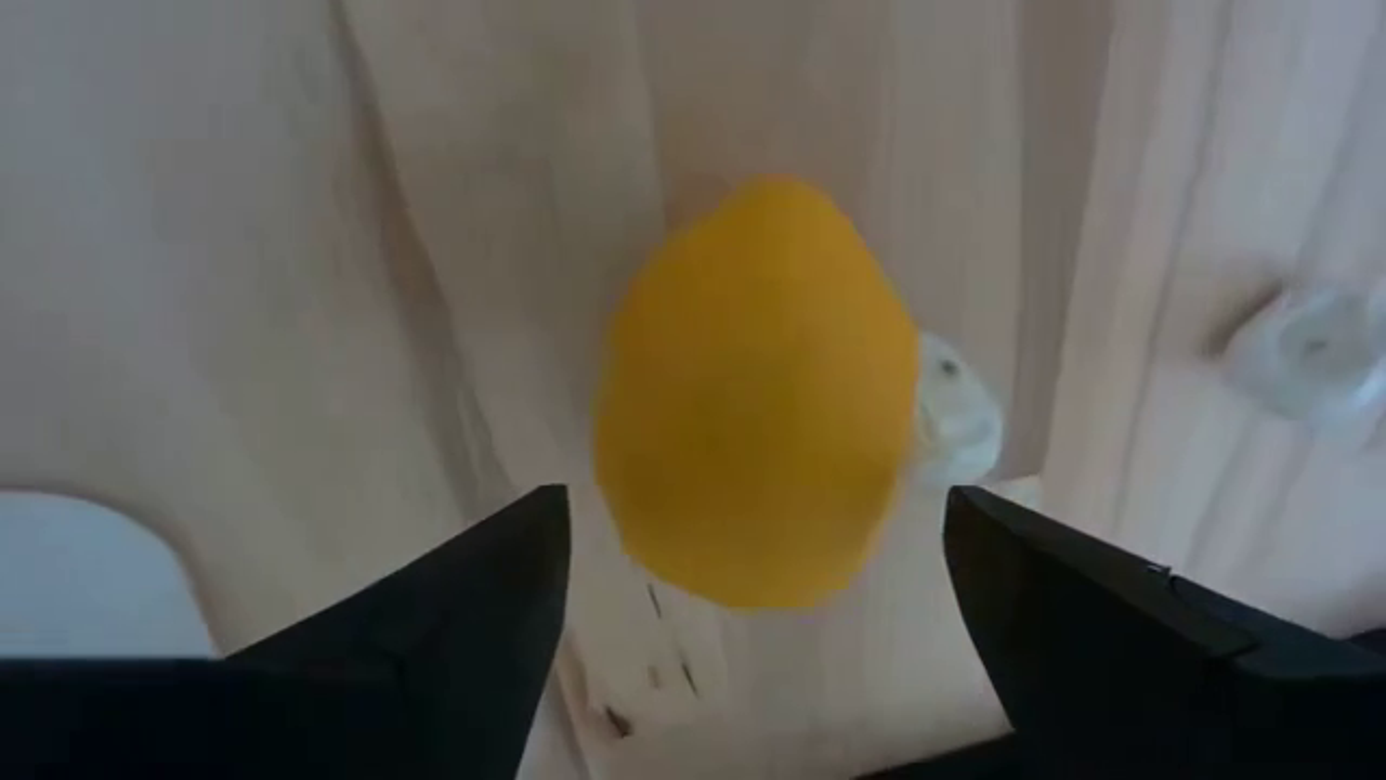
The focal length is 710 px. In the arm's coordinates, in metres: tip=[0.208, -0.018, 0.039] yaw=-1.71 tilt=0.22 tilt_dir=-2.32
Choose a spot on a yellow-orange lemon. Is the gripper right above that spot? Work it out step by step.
Yellow-orange lemon: at (756, 391)
Going straight down, the gripper lands at: (766, 508)
Error right in the image ≈ -0.001 m
Error up in the image ≈ 0.018 m
Image right, in the arm's axes = (cos(yaw), sin(yaw)) = (cos(-1.71), sin(-1.71)) = (-0.139, -0.990)
Image up, in the arm's axes = (-sin(yaw), cos(yaw)) = (0.990, -0.139)
Move = error right × image right + error up × image up = -0.001 × (-0.139, -0.990) + 0.018 × (0.990, -0.139) = (0.018, -0.002) m
Target = tip + move = (0.208, -0.018) + (0.018, -0.002) = (0.226, -0.020) m
Distance to move = √(0.018² + (-0.002)²) = 0.018 m
Lined up (within 0.02 m)? 0.018 < 0.02, so yes
